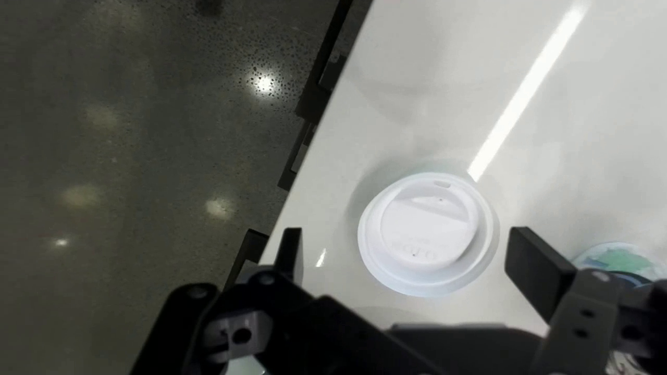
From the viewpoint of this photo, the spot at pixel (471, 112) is 23.8 centimeters away.
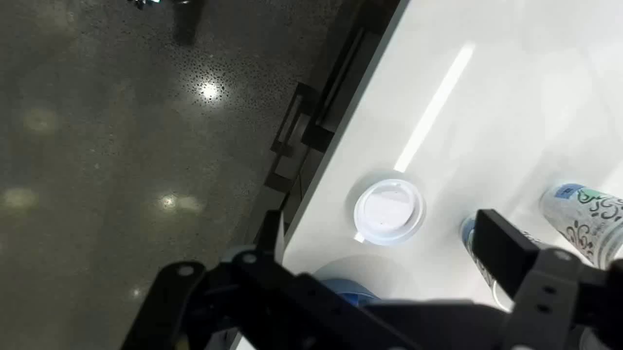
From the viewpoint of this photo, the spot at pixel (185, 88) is 126.2 centimeters away.
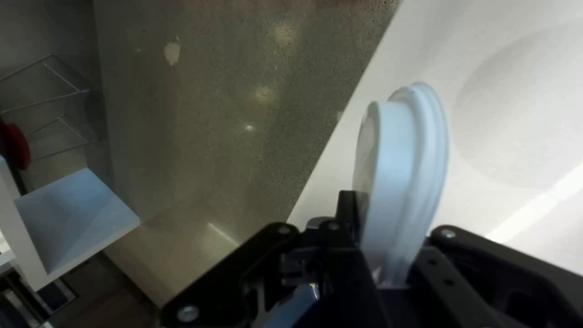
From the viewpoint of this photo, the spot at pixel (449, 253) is 11.4 centimeters away.
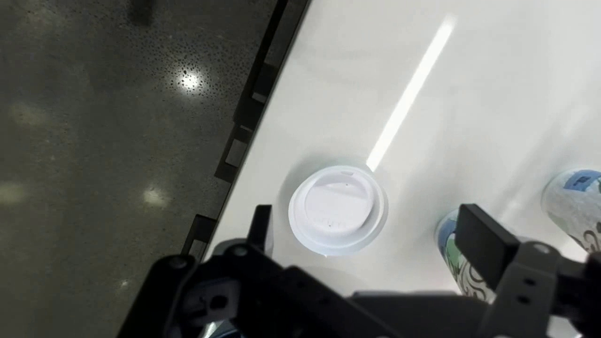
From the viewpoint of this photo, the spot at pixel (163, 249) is 138.1 centimeters away.
